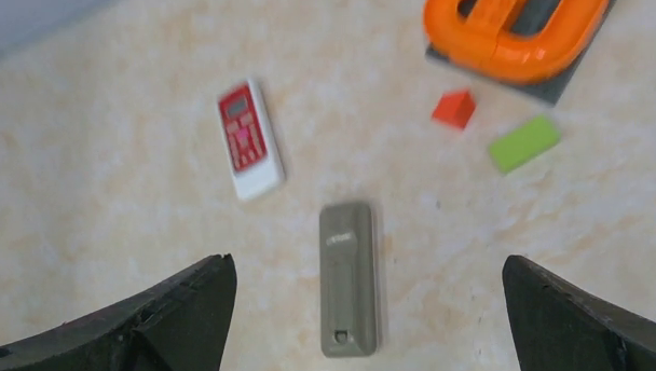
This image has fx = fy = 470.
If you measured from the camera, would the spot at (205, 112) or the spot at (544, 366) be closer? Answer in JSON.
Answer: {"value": "spot at (544, 366)"}
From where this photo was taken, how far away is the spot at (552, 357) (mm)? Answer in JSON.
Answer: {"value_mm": 100}
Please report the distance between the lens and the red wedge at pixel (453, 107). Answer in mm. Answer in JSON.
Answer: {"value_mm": 385}
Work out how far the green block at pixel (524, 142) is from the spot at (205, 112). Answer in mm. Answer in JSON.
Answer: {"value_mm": 361}
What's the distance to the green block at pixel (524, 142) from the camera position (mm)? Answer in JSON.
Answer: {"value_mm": 356}
